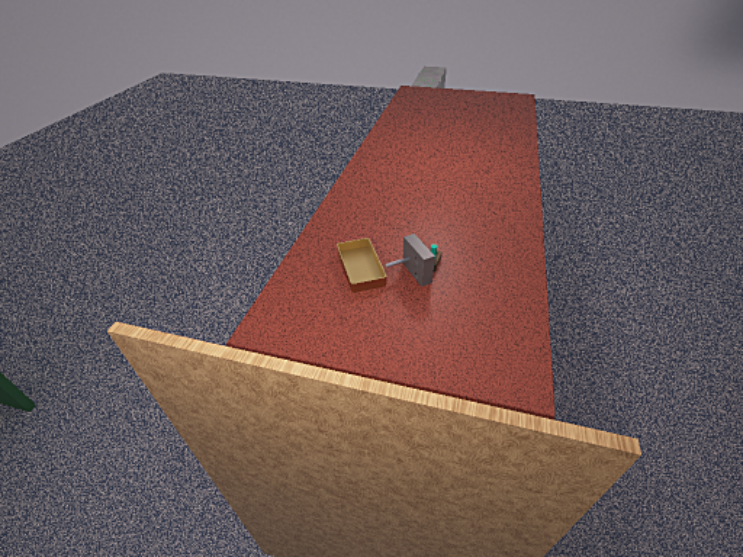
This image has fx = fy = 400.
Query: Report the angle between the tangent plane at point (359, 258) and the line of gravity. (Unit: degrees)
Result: approx. 90°
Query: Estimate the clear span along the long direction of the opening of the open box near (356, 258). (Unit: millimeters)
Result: approx. 176 mm
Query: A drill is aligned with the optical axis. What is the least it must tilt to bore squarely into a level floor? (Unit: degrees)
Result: approx. 48°
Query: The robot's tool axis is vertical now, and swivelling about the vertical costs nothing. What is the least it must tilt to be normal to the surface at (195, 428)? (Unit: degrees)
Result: approx. 90°
